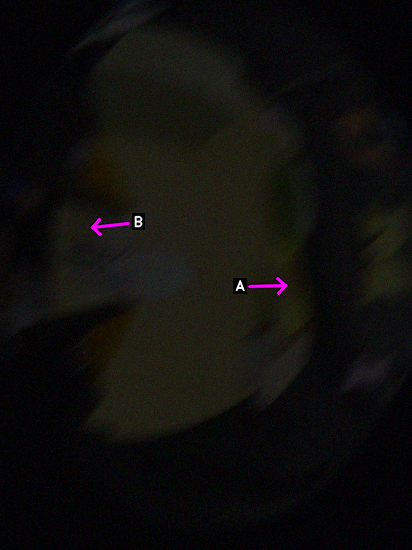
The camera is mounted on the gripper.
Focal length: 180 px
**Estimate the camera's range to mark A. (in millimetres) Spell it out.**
Four hundred sixty-five millimetres.

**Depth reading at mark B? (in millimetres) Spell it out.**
Two hundred forty-four millimetres.

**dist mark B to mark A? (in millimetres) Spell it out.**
Five hundred twenty-nine millimetres.

